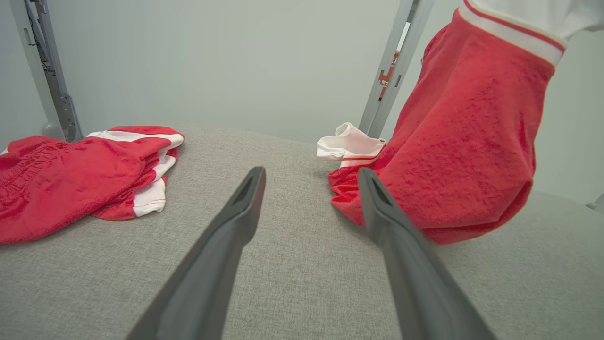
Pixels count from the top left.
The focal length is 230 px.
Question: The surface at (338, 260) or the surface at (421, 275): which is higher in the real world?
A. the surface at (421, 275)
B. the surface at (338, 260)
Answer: A.

